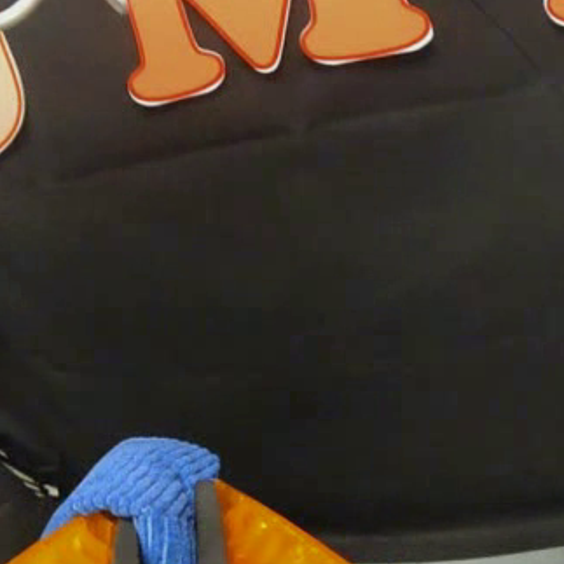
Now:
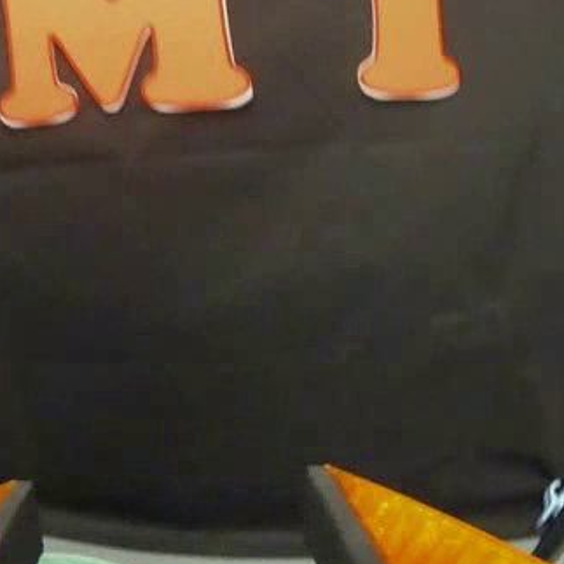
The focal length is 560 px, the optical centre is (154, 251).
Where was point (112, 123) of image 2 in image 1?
[269, 87]
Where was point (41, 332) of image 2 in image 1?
[215, 344]
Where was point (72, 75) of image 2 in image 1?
[213, 36]
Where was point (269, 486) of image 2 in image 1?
[473, 487]
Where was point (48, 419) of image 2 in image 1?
[227, 440]
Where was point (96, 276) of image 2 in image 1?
[278, 273]
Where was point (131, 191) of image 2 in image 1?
[309, 166]
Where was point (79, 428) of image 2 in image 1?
[264, 446]
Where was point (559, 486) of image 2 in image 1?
out of view
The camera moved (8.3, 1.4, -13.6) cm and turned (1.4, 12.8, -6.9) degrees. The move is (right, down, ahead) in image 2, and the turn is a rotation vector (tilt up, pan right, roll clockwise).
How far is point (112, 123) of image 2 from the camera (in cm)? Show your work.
In image 1: (269, 87)
Lens distortion: too large to triangulate
Estimated depth ~ 77.4 cm
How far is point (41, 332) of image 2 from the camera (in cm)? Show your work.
In image 1: (215, 344)
Lens distortion: too large to triangulate
Estimated depth ~ 93.2 cm
